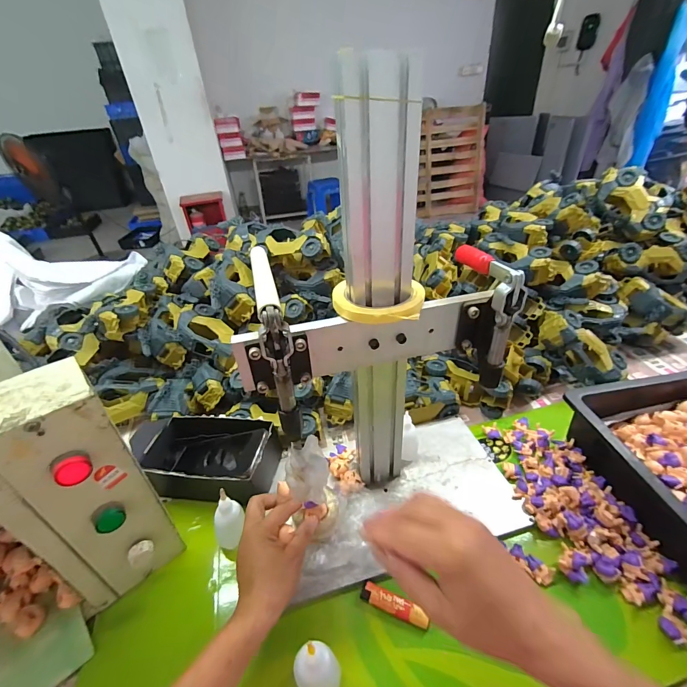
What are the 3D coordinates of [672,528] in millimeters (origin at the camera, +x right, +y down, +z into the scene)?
(376, 212, 398)

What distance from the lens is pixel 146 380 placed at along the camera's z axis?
65.3 centimetres

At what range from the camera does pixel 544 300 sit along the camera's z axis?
0.71m

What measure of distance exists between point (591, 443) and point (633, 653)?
0.778 ft

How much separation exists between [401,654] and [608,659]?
0.22 meters

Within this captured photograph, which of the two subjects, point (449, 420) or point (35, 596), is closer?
point (35, 596)

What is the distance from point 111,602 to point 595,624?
1.835 ft

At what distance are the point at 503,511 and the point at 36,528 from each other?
0.53m

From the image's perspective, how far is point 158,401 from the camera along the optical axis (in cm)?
58.0

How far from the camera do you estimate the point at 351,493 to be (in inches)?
19.40

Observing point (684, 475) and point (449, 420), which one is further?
point (449, 420)

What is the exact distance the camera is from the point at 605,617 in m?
0.39

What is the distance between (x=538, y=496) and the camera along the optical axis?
485 millimetres

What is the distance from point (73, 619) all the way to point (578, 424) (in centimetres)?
71.1

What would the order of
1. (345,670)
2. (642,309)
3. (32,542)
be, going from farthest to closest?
(642,309) → (345,670) → (32,542)

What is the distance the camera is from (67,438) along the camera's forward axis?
309mm

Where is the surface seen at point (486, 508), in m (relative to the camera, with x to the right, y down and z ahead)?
(0.200, 0.230, 0.485)

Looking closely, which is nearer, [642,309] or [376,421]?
[376,421]

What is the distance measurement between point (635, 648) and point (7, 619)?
0.69 metres

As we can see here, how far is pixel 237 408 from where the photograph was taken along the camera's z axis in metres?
0.60

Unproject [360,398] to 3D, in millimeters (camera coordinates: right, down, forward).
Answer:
(20, 66, 417)

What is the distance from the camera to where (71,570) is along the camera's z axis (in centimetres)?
36.7

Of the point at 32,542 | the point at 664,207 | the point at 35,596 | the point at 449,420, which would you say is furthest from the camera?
the point at 664,207
